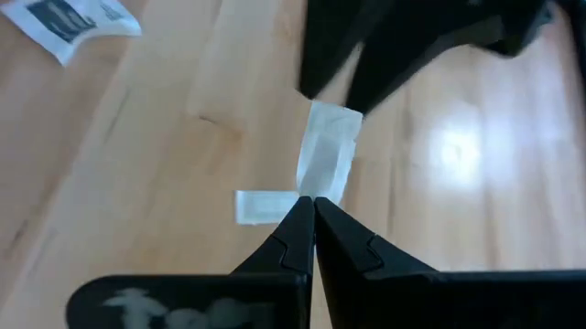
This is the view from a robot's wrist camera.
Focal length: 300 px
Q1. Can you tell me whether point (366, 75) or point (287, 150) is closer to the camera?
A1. point (366, 75)

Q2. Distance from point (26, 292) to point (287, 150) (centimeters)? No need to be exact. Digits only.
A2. 16

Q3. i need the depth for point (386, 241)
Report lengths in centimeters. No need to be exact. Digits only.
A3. 7

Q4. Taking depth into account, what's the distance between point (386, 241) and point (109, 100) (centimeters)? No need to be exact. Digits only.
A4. 18

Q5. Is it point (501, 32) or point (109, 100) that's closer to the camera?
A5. point (501, 32)

